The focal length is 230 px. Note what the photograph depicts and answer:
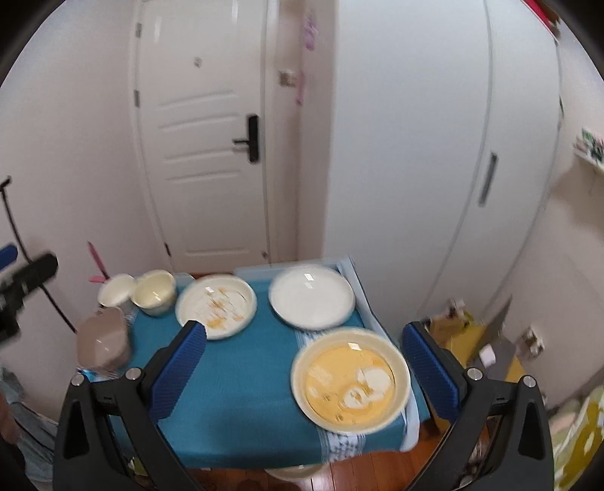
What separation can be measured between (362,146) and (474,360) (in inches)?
34.40

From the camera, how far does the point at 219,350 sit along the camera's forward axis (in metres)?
0.423

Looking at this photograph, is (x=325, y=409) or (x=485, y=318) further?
(x=485, y=318)

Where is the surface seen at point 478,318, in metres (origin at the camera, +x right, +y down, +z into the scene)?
(1.117, 0.389, 1.112)

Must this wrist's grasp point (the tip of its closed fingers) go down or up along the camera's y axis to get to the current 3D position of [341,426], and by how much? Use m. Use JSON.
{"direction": "down", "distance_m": 0.240}

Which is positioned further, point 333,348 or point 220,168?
point 220,168

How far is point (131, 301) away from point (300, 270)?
44.9 cm

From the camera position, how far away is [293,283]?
0.555 metres

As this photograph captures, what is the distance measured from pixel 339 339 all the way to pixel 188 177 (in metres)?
1.360

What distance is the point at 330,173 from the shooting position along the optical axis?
1.895 ft

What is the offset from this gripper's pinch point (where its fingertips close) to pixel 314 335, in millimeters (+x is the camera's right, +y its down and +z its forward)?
(26, 127, 338)

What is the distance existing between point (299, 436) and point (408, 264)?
27.50 inches

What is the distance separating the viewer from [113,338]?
1.308 ft

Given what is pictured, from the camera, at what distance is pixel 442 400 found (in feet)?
0.213

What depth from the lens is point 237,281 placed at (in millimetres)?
544

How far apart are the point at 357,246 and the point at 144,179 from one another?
1410 mm

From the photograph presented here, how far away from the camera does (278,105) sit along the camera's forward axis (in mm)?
1144

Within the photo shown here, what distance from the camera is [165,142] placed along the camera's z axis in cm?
112.8

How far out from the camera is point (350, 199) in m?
0.624

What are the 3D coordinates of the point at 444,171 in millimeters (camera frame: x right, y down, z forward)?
(441, -262, 581)

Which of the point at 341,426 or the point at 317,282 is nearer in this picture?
the point at 341,426

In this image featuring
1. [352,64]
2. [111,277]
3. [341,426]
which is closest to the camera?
[341,426]

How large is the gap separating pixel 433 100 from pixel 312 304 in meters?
0.628

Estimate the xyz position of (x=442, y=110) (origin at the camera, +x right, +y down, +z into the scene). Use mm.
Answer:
(391, -406, 459)

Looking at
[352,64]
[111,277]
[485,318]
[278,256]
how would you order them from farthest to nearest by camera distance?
[278,256] > [485,318] > [111,277] > [352,64]

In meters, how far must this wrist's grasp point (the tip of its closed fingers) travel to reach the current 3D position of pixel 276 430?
0.304

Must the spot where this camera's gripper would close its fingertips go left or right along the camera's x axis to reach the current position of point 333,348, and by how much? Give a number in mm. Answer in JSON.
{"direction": "right", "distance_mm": 59}
